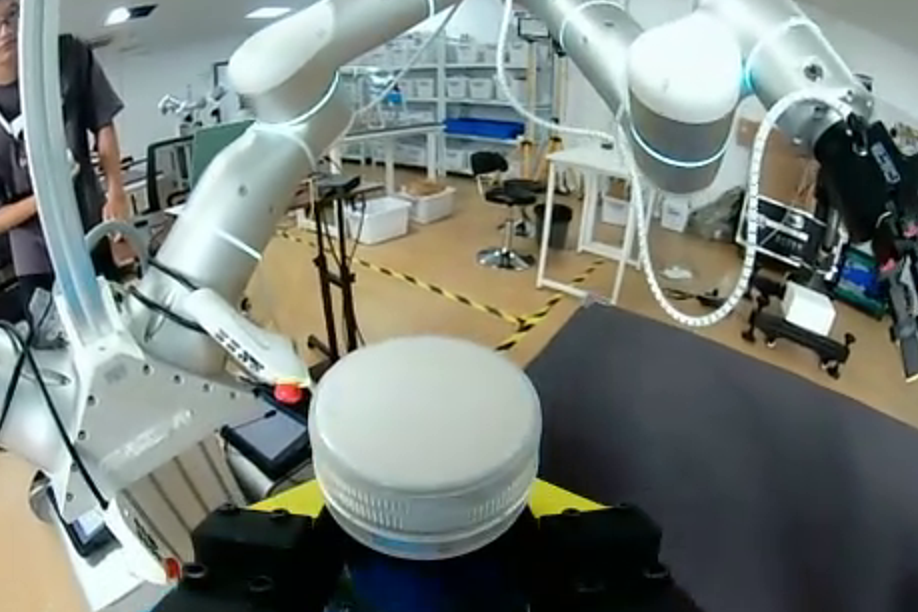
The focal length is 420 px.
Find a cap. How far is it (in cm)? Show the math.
Position in the image: (425, 423)
Edges: (313, 448), (537, 448)
Apparent span = 537 - 313 = 224 px
Actual span ~ 4.1 cm
Distance from the camera = focal length * actual span / apparent span = 420 * 4.1 / 224 = 7.7 cm
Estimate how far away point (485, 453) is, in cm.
7.1
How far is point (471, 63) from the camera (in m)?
3.733
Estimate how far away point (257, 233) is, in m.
0.443
